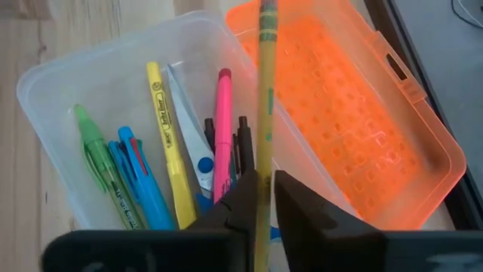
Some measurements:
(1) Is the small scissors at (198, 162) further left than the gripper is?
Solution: Yes.
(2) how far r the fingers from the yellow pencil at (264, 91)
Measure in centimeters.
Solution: 3.9 cm away.
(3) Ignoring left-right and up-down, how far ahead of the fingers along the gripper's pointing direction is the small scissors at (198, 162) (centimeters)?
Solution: About 5.1 cm along the axis.
